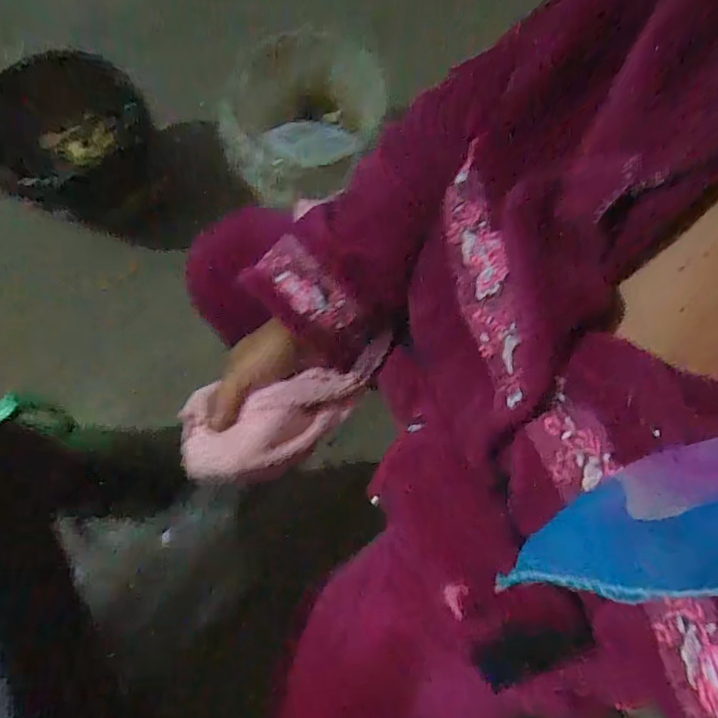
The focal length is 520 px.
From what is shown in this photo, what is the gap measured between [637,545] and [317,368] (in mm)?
323

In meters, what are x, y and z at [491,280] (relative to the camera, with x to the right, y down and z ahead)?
(0.073, -0.043, 0.286)

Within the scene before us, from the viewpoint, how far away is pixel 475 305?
0.955ft

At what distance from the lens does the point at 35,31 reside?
1.067 ft

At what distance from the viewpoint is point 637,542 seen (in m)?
0.139

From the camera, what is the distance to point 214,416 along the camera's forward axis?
1.398 ft

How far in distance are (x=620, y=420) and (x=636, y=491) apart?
84mm

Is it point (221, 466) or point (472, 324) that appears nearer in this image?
point (472, 324)

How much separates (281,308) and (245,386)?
7.1 centimetres

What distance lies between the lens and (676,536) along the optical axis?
0.135m

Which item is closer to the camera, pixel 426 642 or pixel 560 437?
pixel 560 437

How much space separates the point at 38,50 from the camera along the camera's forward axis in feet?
1.134

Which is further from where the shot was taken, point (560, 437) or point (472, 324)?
point (472, 324)

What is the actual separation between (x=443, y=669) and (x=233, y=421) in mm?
251

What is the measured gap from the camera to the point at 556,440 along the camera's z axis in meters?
0.242

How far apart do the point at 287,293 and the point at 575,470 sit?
0.259 metres

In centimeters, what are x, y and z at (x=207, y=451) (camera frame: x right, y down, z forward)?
(-12.5, 7.5, 42.6)

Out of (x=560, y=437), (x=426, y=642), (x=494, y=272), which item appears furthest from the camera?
(x=426, y=642)

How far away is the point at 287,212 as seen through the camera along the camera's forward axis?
530mm

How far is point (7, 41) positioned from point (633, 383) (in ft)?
1.419

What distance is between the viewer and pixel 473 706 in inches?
15.13

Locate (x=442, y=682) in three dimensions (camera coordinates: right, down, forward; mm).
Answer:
(63, 245, 398)

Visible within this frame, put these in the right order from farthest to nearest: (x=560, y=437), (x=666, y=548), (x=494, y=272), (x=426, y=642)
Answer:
(x=426, y=642)
(x=494, y=272)
(x=560, y=437)
(x=666, y=548)
